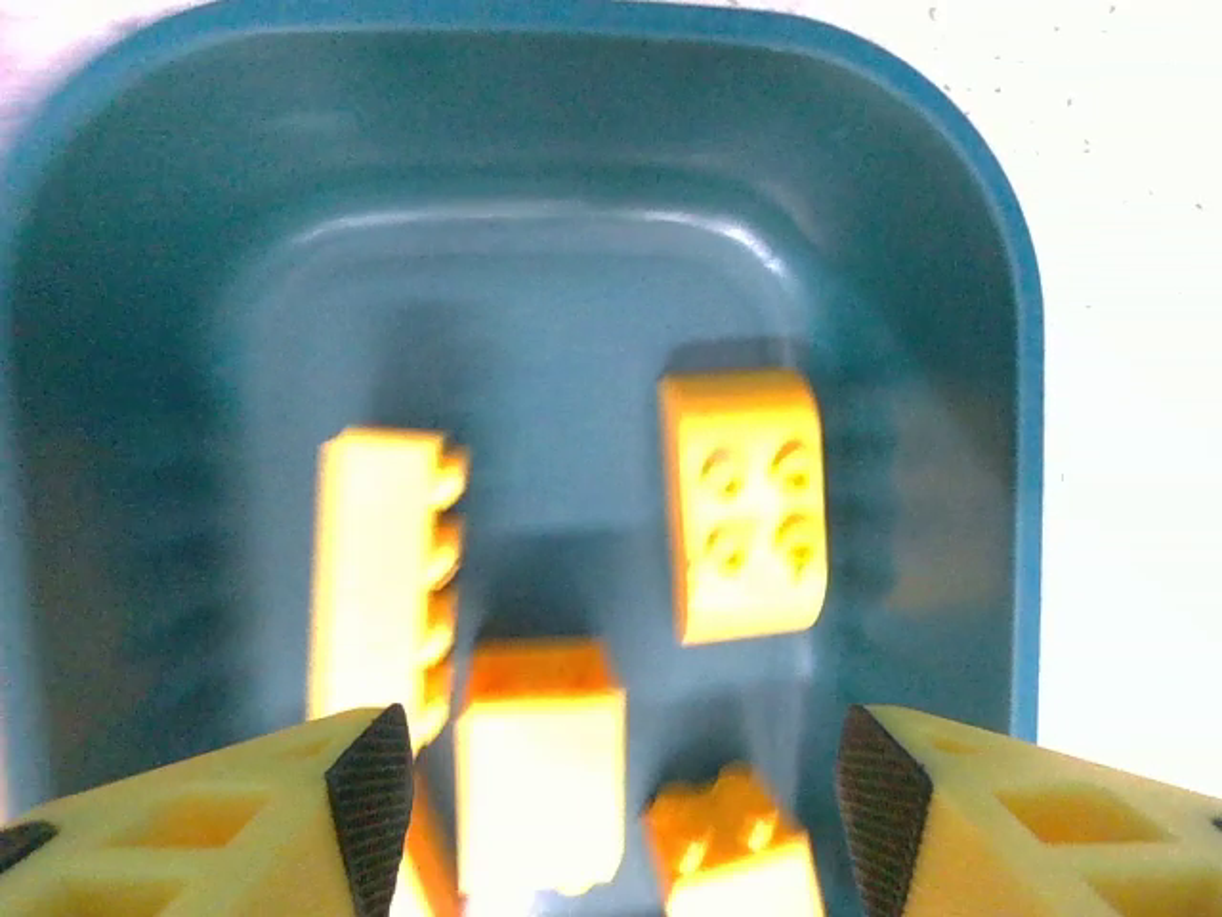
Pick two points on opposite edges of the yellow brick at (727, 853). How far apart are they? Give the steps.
Actual size ≈ 3.4 cm
Edge pixels: (657, 871), (804, 834)
Size in the image = √((804 − 657)² + (871 − 834)²) = 152 px
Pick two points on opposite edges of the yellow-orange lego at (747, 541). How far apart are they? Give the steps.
Actual size ≈ 6.2 cm
Edge pixels: (737, 371), (754, 636)
Size in the image = √((754 − 737)² + (636 − 371)²) = 266 px
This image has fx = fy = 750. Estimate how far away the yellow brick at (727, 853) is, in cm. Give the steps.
Distance from the camera = focal length × actual size ÷ size in the image = 750 × 3.4 ÷ 152 = 16.8 cm
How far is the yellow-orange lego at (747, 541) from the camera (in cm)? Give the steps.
Distance from the camera = focal length × actual size ÷ size in the image = 750 × 6.2 ÷ 266 = 17.5 cm
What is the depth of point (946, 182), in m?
0.126
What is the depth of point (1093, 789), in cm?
6.8
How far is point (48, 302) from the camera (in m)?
0.112
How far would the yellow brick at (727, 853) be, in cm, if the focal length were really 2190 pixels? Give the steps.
Distance from the camera = focal length × actual size ÷ size in the image = 2190 × 3.4 ÷ 152 = 49.0 cm
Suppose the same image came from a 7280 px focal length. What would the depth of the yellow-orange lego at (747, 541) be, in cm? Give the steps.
Distance from the camera = focal length × actual size ÷ size in the image = 7280 × 6.2 ÷ 266 = 169.7 cm
